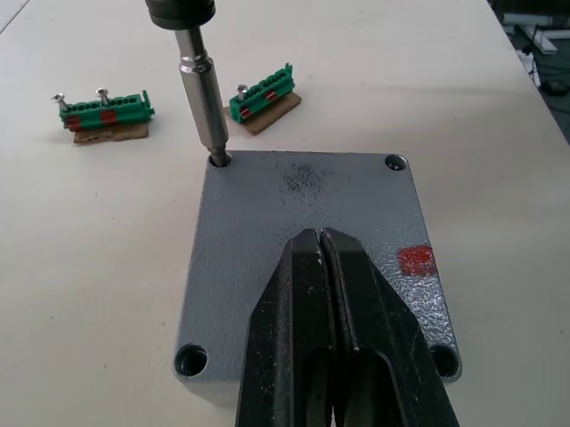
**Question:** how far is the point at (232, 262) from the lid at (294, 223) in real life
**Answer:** roughly 0.9 inches

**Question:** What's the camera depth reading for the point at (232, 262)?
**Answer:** roughly 4.1 inches

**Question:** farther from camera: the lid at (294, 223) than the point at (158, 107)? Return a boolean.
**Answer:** false

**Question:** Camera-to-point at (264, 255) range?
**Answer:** roughly 4.1 inches

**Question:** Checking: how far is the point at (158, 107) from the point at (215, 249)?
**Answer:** roughly 5.9 inches

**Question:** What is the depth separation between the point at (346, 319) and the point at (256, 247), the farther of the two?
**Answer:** roughly 1.7 inches

